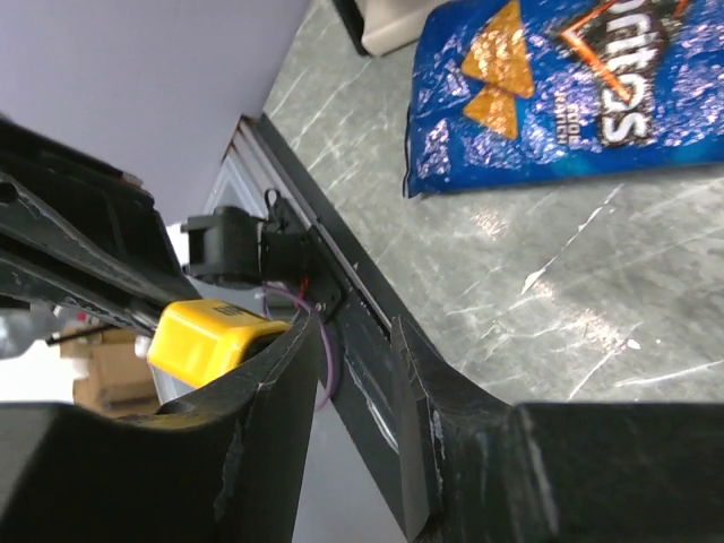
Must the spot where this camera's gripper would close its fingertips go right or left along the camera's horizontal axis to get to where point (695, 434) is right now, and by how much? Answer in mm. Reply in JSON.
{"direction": "right", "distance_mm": 29}

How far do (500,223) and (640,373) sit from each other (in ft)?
0.517

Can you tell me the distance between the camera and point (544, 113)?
1.075ft

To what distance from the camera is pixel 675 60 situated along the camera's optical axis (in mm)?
267

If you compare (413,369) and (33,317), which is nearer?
(413,369)

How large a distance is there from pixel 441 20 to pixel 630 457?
43.4 centimetres

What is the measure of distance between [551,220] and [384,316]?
20.4cm

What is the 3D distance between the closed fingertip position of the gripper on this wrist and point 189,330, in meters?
0.054

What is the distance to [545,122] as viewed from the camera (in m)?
0.329

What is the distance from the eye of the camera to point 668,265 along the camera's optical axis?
296mm

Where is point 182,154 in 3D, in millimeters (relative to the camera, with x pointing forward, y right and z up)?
(711, -301, 184)

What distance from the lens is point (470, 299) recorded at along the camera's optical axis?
0.405 metres

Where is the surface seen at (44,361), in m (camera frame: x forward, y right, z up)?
(2.358, -1.747, -0.496)

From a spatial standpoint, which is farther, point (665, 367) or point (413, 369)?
point (665, 367)

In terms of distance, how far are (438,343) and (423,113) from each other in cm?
21.8

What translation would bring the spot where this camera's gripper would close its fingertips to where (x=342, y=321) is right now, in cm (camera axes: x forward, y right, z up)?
(37.6, -2.8, -4.4)

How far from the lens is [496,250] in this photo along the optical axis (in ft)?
1.277

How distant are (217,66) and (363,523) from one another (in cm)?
63.3

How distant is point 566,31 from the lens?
0.310 meters

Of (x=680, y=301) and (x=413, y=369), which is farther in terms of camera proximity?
(x=680, y=301)

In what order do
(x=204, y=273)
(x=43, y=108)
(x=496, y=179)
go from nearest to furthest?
(x=496, y=179), (x=204, y=273), (x=43, y=108)

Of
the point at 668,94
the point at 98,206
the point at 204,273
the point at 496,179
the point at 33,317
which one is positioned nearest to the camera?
the point at 98,206

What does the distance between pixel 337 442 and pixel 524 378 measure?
250mm

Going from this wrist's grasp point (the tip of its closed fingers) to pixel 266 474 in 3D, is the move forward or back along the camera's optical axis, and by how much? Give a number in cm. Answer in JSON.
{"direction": "back", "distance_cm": 6.8}

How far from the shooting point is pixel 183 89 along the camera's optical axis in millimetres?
643

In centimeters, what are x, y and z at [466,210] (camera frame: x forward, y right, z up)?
(41.3, 9.0, 5.4)

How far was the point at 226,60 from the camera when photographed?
25.42 inches
